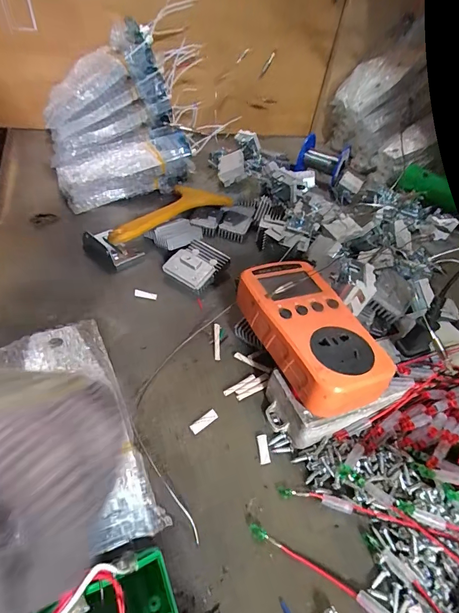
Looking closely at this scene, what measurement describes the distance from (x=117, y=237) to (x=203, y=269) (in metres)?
0.094

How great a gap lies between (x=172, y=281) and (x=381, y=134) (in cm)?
49.5

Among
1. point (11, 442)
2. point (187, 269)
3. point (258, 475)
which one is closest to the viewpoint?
point (11, 442)

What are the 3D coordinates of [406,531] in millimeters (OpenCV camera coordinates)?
(109, 138, 223)

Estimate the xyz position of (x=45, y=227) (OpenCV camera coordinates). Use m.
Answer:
(-0.206, -0.087, 0.406)

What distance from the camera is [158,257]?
1.280 feet

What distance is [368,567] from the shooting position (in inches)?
8.39

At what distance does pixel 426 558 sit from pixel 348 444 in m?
0.073

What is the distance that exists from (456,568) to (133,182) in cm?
46.1

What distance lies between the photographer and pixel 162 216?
407 millimetres

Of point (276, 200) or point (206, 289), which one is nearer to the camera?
point (206, 289)

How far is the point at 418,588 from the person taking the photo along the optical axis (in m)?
0.202

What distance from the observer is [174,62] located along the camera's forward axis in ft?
1.695

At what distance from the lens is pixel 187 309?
0.341 metres

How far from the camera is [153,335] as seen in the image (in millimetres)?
312

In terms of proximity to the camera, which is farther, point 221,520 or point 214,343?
point 214,343

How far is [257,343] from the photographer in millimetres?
311

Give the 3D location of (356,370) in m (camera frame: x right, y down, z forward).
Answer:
(0.080, 0.040, 0.229)

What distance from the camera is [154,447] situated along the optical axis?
244mm

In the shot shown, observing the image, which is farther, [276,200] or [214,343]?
[276,200]

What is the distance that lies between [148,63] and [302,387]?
483 millimetres

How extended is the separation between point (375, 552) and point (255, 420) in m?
0.106

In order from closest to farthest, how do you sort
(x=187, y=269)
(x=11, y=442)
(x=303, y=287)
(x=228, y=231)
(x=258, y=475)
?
(x=11, y=442)
(x=258, y=475)
(x=303, y=287)
(x=187, y=269)
(x=228, y=231)
